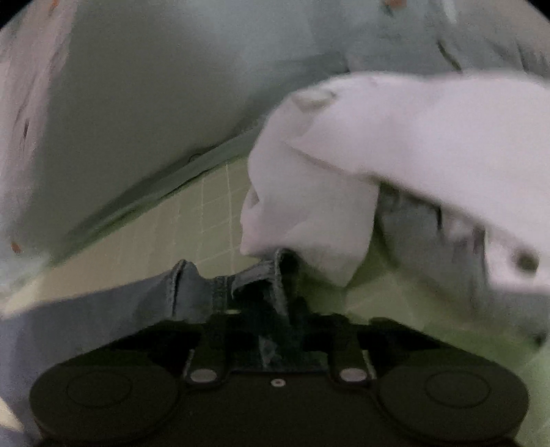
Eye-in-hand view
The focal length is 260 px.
[request] How far into the scene is the white garment seen at (395, 137), counting from the camera? Measure in mm. Leave out the unit.
[reply] 166
[request] is the spot at (435, 159) nearer to camera compared to the spot at (305, 170)
[reply] Yes
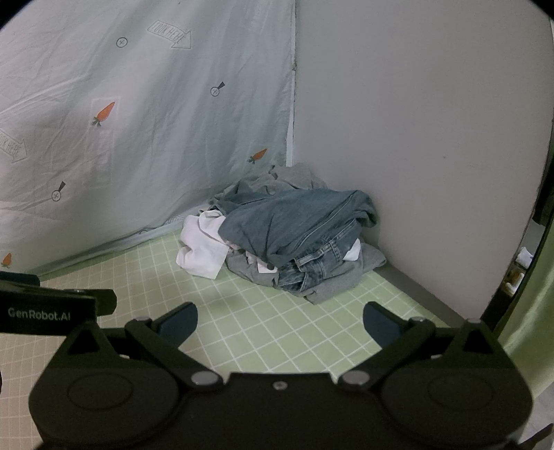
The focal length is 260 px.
[request] How far into the scene is the grey border strip seen at (412, 294), counting from the camera? Measure in mm. Leave out the unit.
[reply] 490
[request] is the spot at (136, 224) nearer to camera compared to the spot at (152, 72)
[reply] No
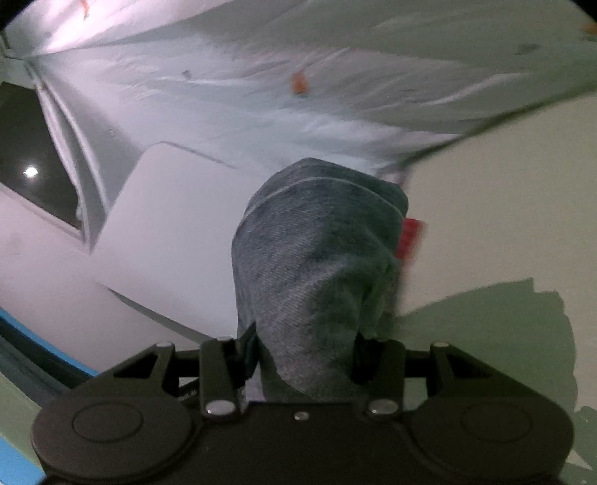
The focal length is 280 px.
[request] How far into the scene is the white panel seen at (167, 224), counting from the camera? Measure in mm. Leave out the unit.
[reply] 551
[request] is the spot at (452, 189) nearer to camera compared to the spot at (265, 106)
[reply] Yes
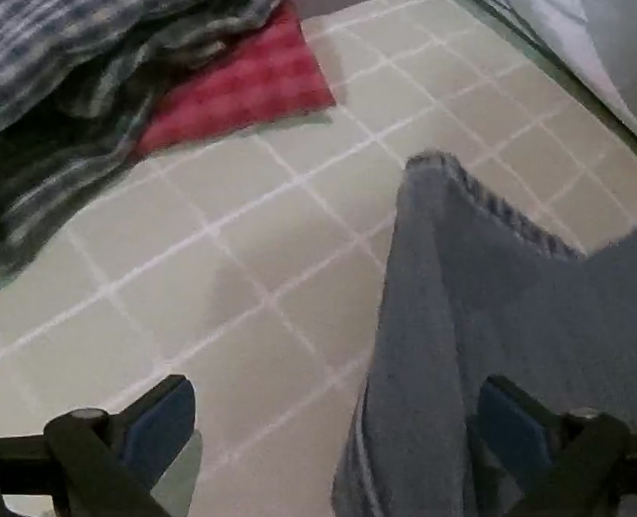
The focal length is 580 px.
[request] How far into the scene is the spot at (354, 42), counting from the camera? Measure in mm. Leave out the unit.
[reply] 304
[request] is the red checked cloth seen at (245, 82) nearer to camera compared to the spot at (360, 42)
[reply] Yes
